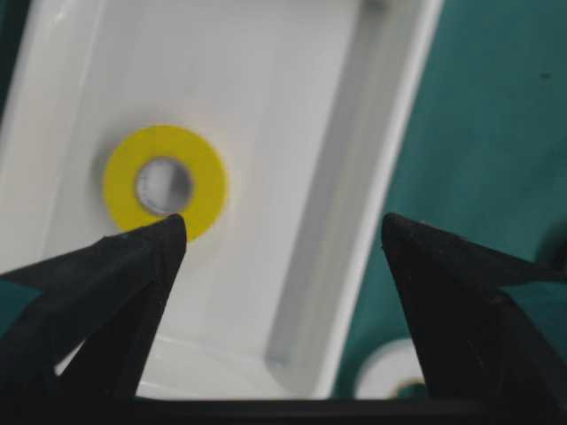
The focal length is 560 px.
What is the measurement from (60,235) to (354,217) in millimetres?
188

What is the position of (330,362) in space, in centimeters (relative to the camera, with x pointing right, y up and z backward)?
(3.2, -8.9, -32.5)

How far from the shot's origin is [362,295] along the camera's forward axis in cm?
36.2

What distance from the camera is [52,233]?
362 mm

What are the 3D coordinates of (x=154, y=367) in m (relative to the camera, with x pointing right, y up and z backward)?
(-0.073, -0.096, -0.342)

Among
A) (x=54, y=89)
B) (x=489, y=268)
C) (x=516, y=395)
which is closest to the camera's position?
(x=516, y=395)

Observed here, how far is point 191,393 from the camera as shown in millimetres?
324

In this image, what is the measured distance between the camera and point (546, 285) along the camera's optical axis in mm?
100

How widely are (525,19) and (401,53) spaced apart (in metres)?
0.095

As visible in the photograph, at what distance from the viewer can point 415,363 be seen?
346mm

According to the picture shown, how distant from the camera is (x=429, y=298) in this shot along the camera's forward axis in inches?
5.18

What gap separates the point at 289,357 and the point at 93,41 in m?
0.237

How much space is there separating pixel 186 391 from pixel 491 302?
262 mm

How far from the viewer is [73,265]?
0.117 meters

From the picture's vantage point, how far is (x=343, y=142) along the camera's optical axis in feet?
1.173

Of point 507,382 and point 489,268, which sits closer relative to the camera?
point 507,382

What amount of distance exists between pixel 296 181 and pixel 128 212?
106 millimetres

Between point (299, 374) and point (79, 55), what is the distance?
0.242m

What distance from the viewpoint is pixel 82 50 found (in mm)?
352

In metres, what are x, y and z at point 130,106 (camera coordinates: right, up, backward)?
(-0.092, 0.065, -0.358)

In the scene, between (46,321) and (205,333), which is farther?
(205,333)

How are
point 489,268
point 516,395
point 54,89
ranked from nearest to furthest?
1. point 516,395
2. point 489,268
3. point 54,89

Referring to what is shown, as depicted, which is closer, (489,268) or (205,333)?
(489,268)
